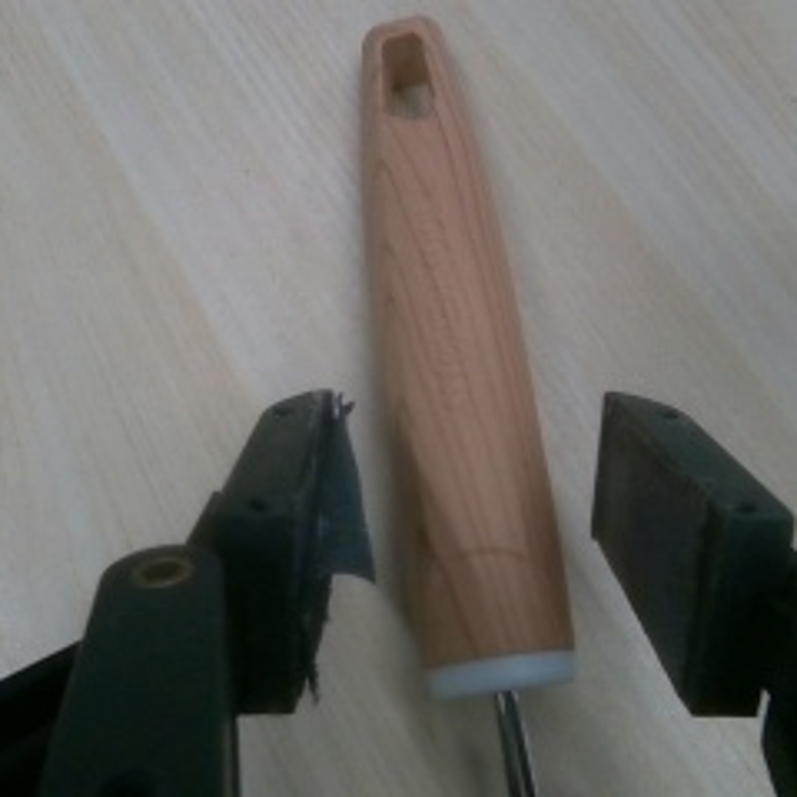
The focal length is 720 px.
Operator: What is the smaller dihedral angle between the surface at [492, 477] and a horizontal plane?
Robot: 8°
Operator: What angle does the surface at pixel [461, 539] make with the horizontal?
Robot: 16°
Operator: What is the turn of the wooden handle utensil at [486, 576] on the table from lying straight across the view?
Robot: 84°
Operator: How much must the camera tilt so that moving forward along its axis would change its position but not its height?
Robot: 74°
